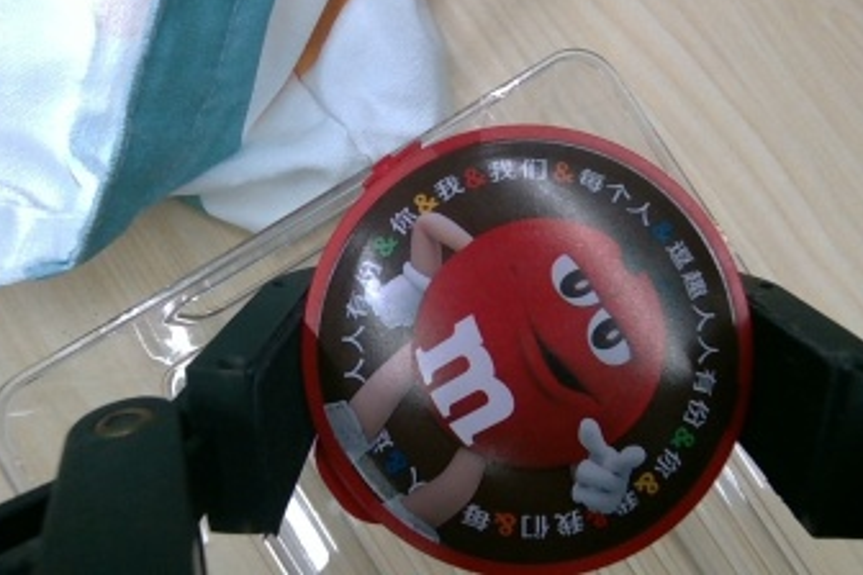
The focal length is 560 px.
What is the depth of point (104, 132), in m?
0.154
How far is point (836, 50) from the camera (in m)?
0.228
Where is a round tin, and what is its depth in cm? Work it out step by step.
Location: (527, 347)
Endpoints: (304, 349), (748, 349)
Apparent size = 748 - 304 = 444 px
Actual size ~ 6.0 cm
Distance from the camera = focal length * actual size / apparent size = 560 * 6.0 / 444 = 7.6 cm
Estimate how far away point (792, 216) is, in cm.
21.6
